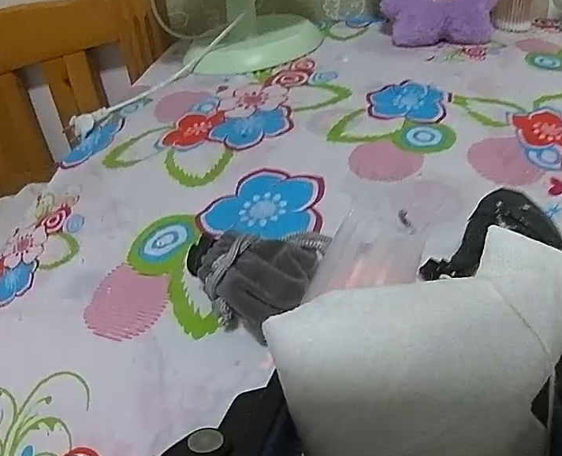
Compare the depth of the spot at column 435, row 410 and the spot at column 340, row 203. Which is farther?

spot at column 340, row 203

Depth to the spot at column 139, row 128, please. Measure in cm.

44.8

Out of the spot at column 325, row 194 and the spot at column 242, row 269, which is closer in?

spot at column 242, row 269

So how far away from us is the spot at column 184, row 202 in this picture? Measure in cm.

34.1

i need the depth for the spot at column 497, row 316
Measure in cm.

8.8

